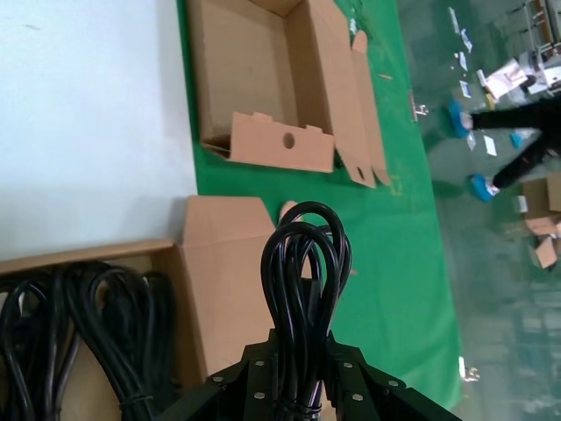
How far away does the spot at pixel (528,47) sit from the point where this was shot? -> roughly 4.91 metres
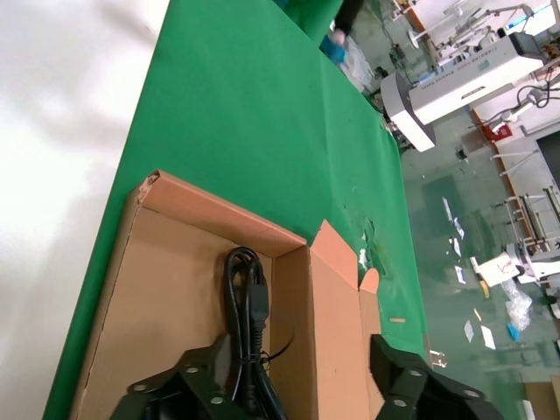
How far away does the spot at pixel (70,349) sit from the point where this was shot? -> roughly 0.22 metres
